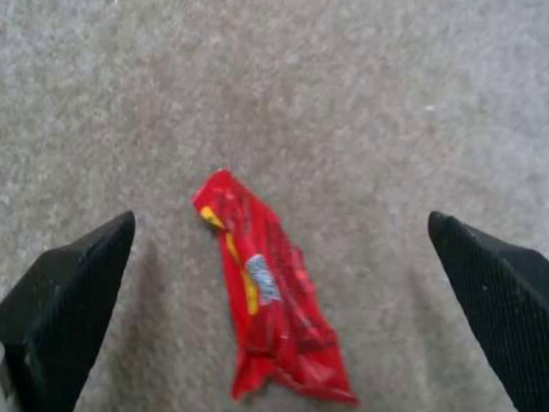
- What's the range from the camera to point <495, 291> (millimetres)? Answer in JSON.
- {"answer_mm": 95}
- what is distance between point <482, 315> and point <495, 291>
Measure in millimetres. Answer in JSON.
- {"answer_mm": 9}
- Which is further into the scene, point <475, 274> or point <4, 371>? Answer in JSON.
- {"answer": "point <475, 274>"}
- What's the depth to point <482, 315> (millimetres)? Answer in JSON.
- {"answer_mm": 101}
